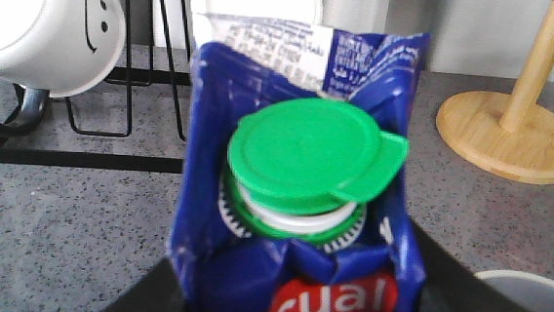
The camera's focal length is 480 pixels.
Prompt: Would it be a mistake to say the green cap seen at (306,155) is farther from the camera than the cup?
Response: Yes.

Prompt: Tapping the cup on its left edge sends it which way, away from the centre or toward the centre of the image?
Response: Toward the centre.

Prompt: To have a horizontal scan of the image reach the cup only after the green cap seen at (306,155), should it begin at the right or left edge?
Response: Right.

Prompt: If the only one of the cup and the green cap seen at (306,155) left unmoved is the one nearest the lens, is the green cap seen at (306,155) left unmoved?
Response: Yes.

